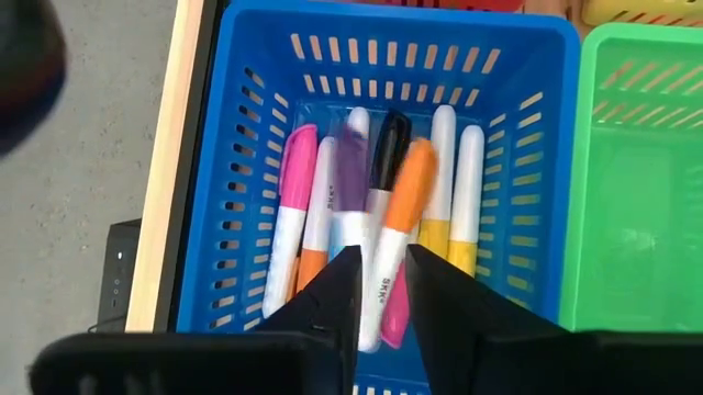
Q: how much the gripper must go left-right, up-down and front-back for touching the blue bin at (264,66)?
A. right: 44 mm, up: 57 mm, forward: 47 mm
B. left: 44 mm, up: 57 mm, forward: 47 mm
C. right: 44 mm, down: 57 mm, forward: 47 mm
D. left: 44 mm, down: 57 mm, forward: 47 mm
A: B
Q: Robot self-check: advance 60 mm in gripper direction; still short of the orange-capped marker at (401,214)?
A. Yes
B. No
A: B
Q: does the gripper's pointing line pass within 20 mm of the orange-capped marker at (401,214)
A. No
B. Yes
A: B
